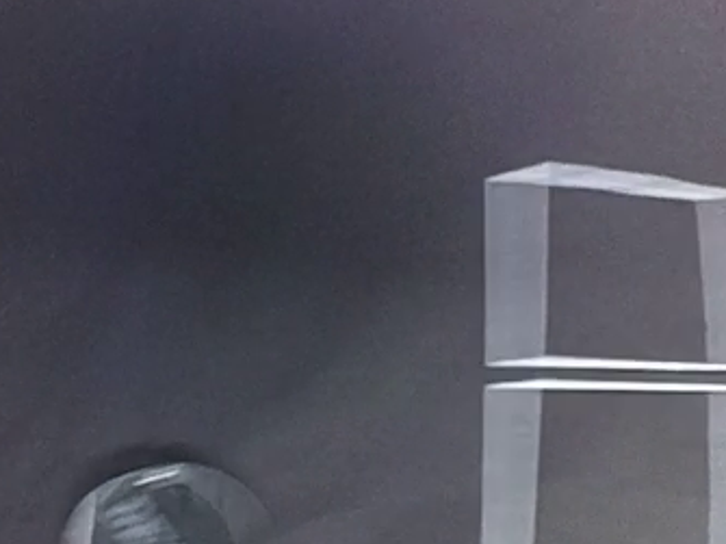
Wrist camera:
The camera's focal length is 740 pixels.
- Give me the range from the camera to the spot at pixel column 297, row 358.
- Roughly 24.6cm
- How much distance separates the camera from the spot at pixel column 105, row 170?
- Roughly 25.0cm
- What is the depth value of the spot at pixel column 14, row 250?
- Roughly 23.9cm
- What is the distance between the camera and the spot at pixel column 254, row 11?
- Roughly 27.2cm
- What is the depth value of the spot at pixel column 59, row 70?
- Roughly 25.6cm
